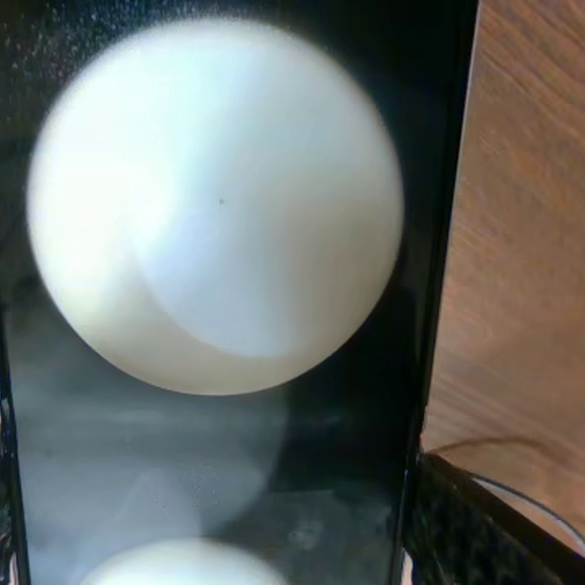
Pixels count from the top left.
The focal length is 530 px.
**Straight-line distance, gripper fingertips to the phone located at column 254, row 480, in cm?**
1.1 cm

